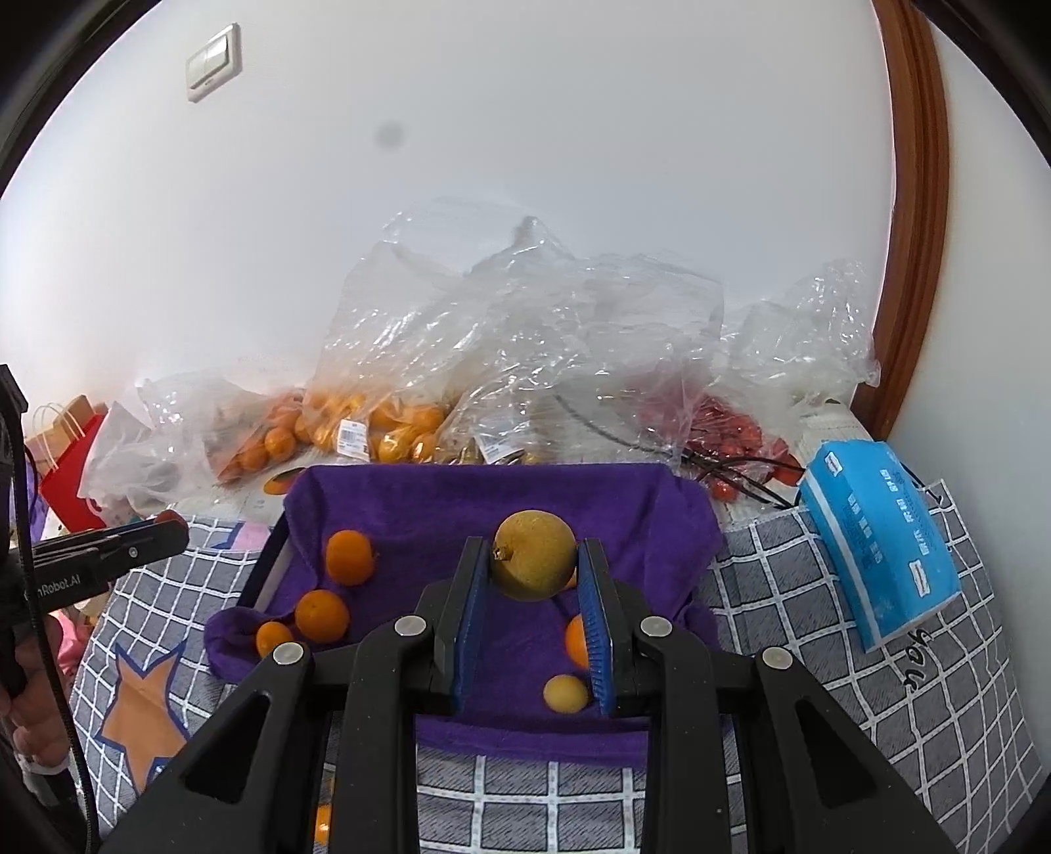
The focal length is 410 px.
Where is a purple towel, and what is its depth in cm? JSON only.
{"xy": [655, 526], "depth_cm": 28.0}
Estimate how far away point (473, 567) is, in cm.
10.1
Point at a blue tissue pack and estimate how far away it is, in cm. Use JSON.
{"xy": [845, 475], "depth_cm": 22.9}
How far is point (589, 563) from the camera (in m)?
0.104
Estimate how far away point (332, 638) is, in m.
0.236
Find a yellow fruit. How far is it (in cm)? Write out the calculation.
Pixel: (534, 546)
Endpoints: (530, 601), (538, 510)
Apparent span = √((538 − 530)² + (601 − 510)²) = 91 px
Physical span ≈ 2.7 cm
Depth = focal length × physical span / apparent span = 410 × 2.7 / 91 = 12.2 cm
